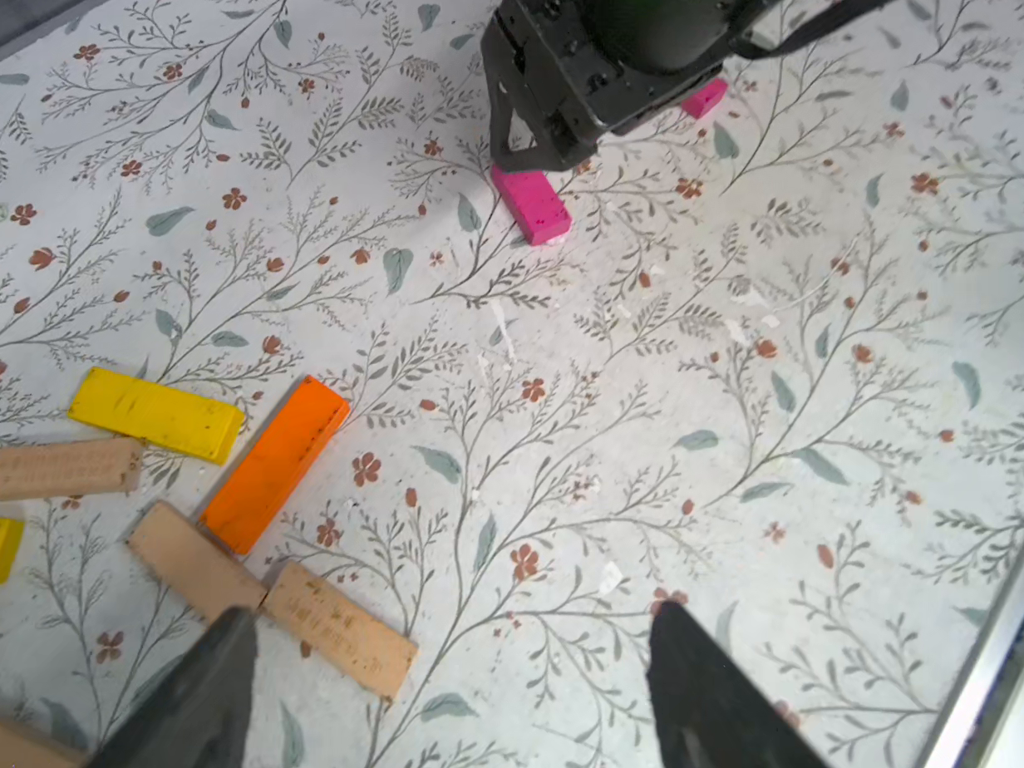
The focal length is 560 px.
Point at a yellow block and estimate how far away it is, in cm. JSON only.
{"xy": [146, 411], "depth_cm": 30.7}
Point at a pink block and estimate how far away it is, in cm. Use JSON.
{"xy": [529, 196], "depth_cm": 36.2}
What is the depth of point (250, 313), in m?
0.347
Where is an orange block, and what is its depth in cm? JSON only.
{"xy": [302, 428], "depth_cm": 30.3}
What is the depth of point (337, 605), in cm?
26.7
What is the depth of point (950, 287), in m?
0.351
